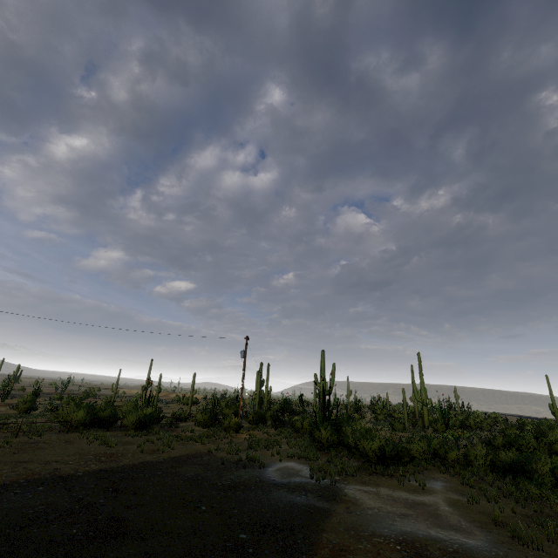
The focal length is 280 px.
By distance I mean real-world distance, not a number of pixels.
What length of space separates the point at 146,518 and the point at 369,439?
1143 cm

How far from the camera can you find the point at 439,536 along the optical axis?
26.0 feet

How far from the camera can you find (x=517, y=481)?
13914mm

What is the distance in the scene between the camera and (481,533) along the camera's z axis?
8.48 meters

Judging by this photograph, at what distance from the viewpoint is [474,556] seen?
6.98 m

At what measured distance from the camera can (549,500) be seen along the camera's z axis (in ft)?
36.0

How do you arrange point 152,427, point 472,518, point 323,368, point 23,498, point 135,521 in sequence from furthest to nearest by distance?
point 323,368 → point 152,427 → point 472,518 → point 23,498 → point 135,521

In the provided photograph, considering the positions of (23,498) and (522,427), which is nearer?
(23,498)

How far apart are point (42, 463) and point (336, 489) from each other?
12.4 meters

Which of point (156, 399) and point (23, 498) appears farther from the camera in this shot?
point (156, 399)

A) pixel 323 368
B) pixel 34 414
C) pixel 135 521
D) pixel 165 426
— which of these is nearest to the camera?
pixel 135 521

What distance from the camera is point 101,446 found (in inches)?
609

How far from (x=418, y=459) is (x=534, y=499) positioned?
6006 millimetres

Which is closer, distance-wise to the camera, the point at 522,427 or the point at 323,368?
the point at 323,368

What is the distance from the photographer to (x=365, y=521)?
8.61 m

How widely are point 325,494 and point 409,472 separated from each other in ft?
21.1

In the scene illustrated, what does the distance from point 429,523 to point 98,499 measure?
34.0ft

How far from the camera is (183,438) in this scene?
19.1 meters

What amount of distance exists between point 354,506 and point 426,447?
34.5ft

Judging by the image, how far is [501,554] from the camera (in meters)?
7.16

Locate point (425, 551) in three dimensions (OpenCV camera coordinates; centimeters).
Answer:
(370, 687, 703)

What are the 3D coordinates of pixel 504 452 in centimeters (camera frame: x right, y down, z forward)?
(1283, 990, 1588)

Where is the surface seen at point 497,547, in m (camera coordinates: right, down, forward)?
(5.93, 7.28, 7.58)
